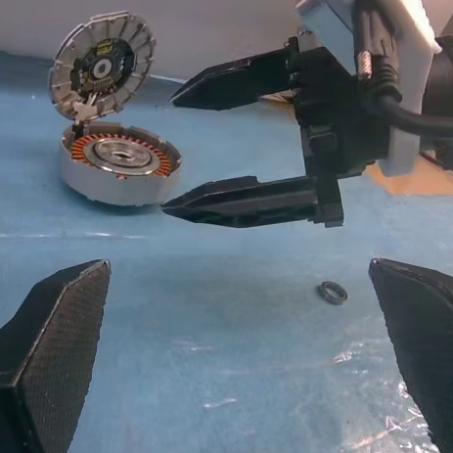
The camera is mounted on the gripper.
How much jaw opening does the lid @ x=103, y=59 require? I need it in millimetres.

91 millimetres

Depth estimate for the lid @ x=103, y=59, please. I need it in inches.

11 inches

